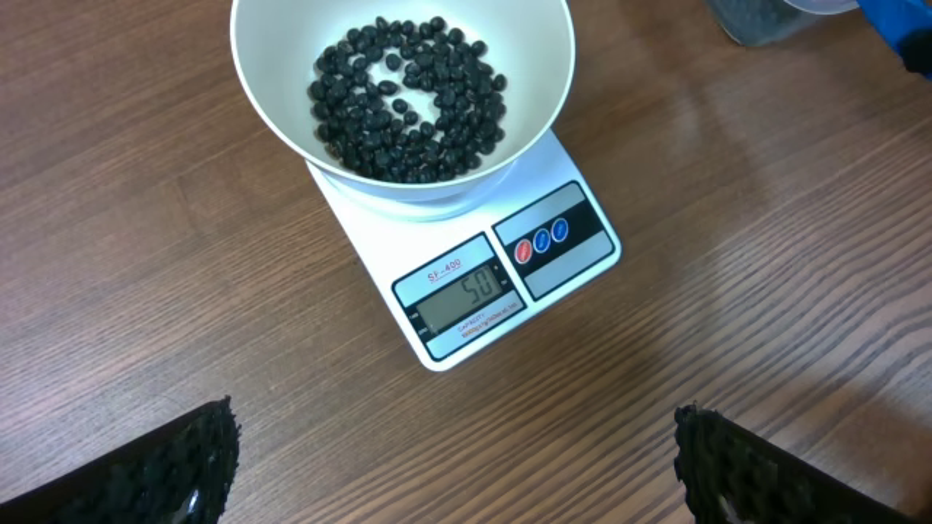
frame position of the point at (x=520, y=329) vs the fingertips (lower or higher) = Higher.
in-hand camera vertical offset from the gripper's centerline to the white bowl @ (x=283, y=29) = Up by 74 mm.
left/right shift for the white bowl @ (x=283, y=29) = Left by 100 mm.
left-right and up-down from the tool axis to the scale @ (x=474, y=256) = Right by 4 mm and down by 54 mm.
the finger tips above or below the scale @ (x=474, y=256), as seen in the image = Below.
